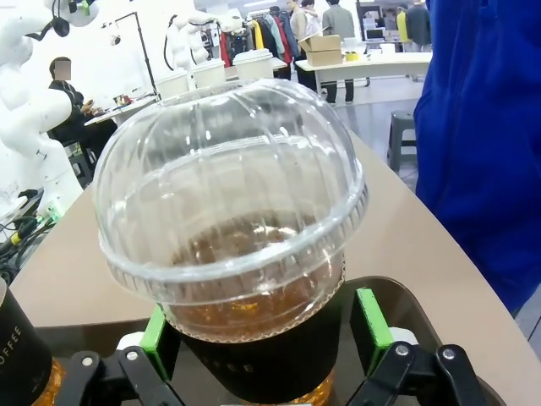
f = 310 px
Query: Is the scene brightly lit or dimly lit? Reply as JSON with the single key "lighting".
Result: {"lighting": "bright"}
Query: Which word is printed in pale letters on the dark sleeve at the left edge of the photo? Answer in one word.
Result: Coffee
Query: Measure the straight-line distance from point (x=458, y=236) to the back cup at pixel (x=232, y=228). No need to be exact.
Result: 0.4 m
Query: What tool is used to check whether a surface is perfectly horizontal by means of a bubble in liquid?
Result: A spirit level
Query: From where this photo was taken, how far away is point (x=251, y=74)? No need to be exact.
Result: 0.7 m
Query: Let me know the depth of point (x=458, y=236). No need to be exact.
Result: 0.4 m
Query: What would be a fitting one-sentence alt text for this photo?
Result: A gripper with green pads is positioned around a clear-lidded cup of brown drink on a table in a busy workspace.
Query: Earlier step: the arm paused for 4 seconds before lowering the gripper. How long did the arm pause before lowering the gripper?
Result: The arm paused for 4 seconds before lowering the gripper.
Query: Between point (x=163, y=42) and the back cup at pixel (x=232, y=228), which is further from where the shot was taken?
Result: point (x=163, y=42)
